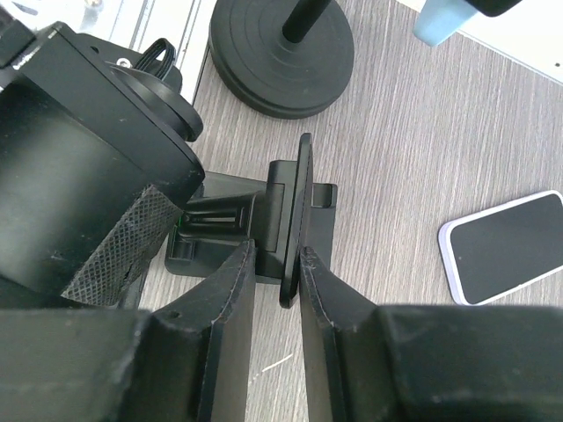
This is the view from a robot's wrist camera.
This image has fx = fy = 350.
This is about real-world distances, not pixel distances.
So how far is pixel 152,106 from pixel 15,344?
3.7 in
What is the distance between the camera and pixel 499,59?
13.2 in
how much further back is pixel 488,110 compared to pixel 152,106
8.4 in
